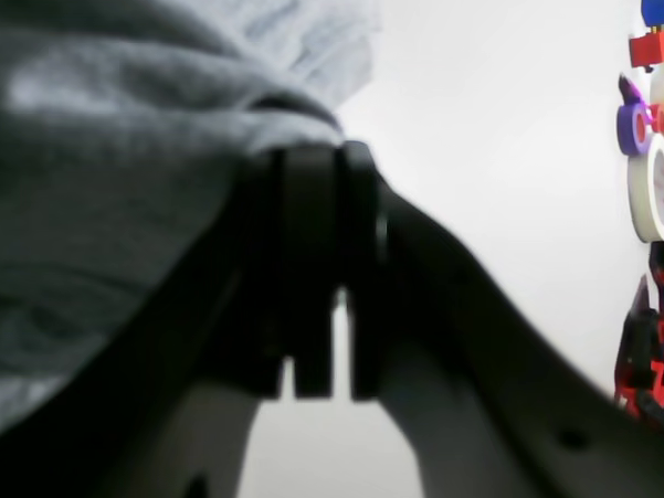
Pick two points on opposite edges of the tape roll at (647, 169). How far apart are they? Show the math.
Actual size ≈ 11.5 cm
Opposite edges: (651, 136), (651, 241)
Apparent size = 241 - 136 = 105 px
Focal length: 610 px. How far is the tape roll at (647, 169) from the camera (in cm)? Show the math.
Distance from the camera = focal length · actual size / apparent size = 610 · 11.5 / 105 = 66.8 cm
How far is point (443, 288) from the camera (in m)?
0.079
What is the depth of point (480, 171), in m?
0.380
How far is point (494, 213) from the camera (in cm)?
39.5
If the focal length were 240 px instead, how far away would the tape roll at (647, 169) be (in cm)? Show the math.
Distance from the camera = focal length · actual size / apparent size = 240 · 11.5 / 105 = 26.3 cm
